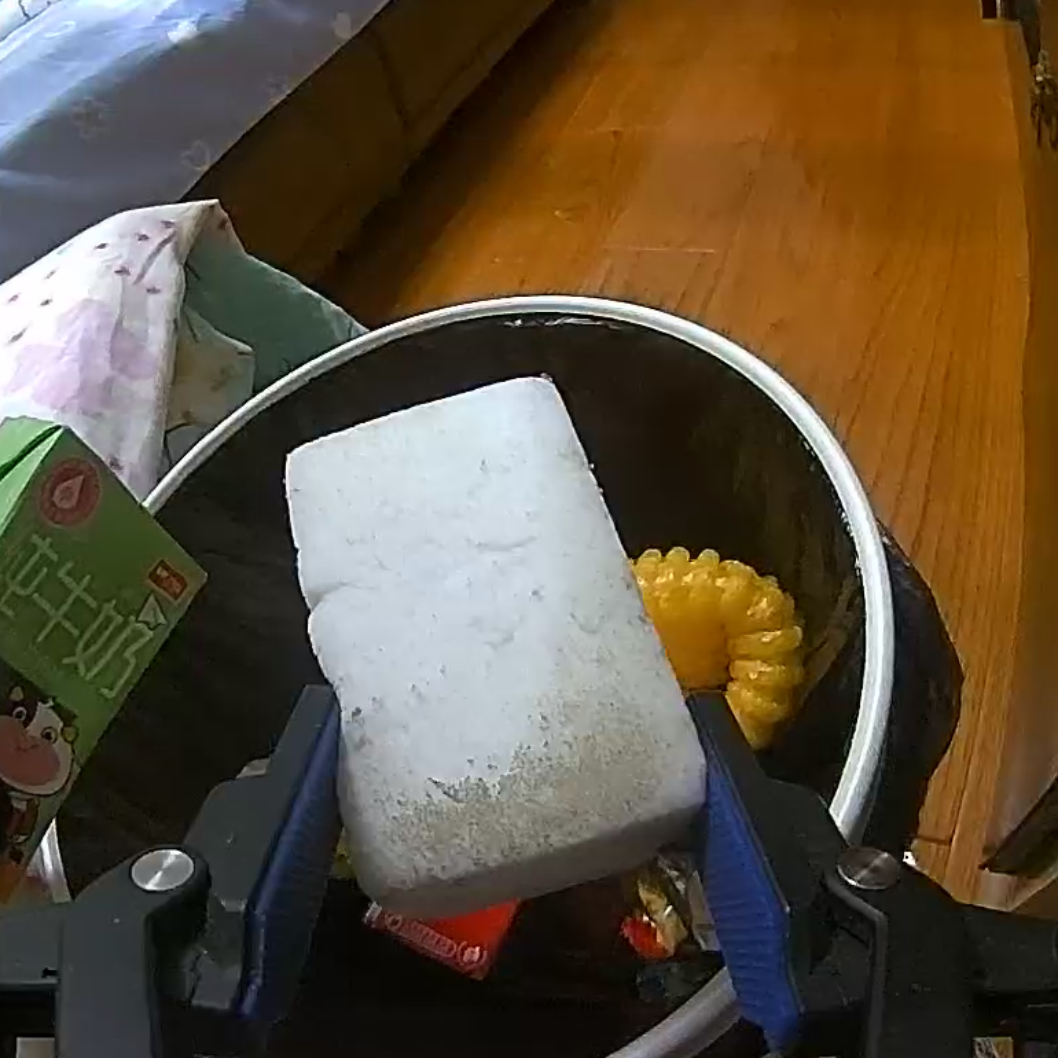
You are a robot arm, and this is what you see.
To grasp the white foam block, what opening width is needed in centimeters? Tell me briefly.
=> The white foam block: about 4.5cm.
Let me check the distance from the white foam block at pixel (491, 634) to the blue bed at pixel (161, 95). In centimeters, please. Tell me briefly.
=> About 85.2cm, straight-line.
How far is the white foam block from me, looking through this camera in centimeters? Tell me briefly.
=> Roughly 11.6cm.
